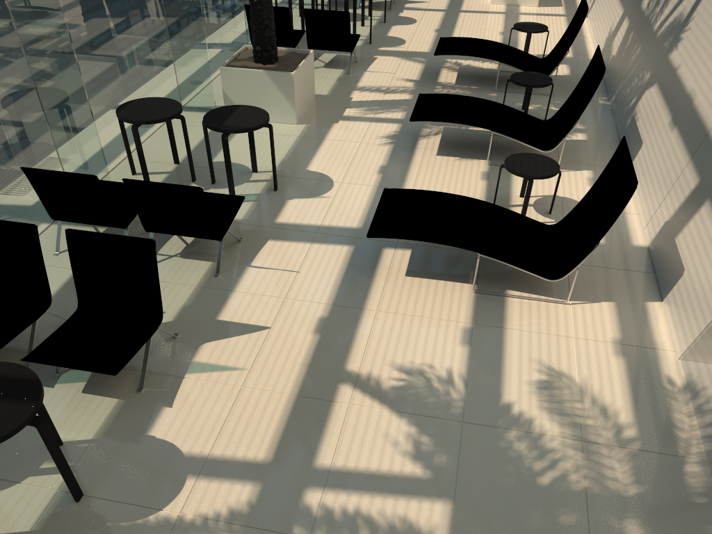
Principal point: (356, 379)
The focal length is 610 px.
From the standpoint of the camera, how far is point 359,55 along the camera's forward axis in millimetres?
10288

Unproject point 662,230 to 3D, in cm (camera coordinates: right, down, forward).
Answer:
(294, -143, 581)

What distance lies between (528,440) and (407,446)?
841 millimetres

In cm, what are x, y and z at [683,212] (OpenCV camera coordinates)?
(297, -152, 551)

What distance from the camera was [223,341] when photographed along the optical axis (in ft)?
16.0

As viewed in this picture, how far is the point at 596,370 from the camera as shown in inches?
185

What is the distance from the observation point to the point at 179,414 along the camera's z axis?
4315 mm

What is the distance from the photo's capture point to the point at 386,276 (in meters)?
5.60

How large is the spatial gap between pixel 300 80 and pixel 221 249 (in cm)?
369

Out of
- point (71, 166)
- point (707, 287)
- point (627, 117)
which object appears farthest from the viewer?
point (627, 117)

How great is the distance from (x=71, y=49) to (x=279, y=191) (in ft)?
7.63

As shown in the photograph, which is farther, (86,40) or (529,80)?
(529,80)

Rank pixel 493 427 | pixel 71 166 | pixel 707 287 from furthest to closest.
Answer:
pixel 71 166 → pixel 707 287 → pixel 493 427

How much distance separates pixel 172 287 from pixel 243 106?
2.41m

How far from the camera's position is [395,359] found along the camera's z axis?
477cm

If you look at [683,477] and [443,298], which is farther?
[443,298]

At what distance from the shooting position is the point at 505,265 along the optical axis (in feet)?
18.8

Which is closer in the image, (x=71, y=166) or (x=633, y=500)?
(x=633, y=500)

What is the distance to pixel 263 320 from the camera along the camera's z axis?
5.09m

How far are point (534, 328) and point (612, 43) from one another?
289 inches

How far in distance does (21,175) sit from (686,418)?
6.06m

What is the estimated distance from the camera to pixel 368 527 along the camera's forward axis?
3669mm

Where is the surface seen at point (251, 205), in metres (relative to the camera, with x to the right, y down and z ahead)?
(-1.12, -1.87, 6.51)
